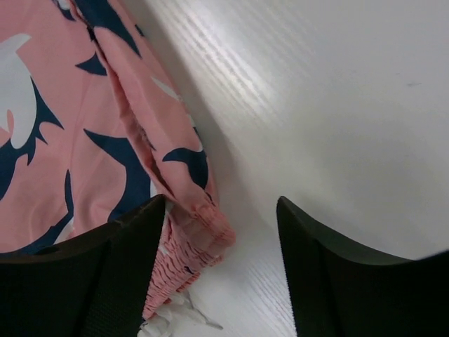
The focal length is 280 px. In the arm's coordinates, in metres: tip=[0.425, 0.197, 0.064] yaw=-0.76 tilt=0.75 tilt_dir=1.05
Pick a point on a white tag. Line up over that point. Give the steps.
White tag: pixel (158, 322)
Where the gripper would land: (237, 184)
Error right in the image ≈ -0.068 m
Error up in the image ≈ -0.123 m
Image right, in the arm's axes = (cos(yaw), sin(yaw)) = (cos(-0.76), sin(-0.76)) = (0.725, -0.689)
Image up, in the arm's axes = (-sin(yaw), cos(yaw)) = (0.689, 0.725)
Move = error right × image right + error up × image up = -0.068 × (0.725, -0.689) + (-0.123) × (0.689, 0.725) = (-0.134, -0.042) m
New position = tip + move = (0.425, 0.197) + (-0.134, -0.042) = (0.291, 0.155) m
Distance to move = √((-0.134)² + (-0.042)²) = 0.140 m
Lined up before moving (within 0.02 m)? 0.140 ≥ 0.02, so no
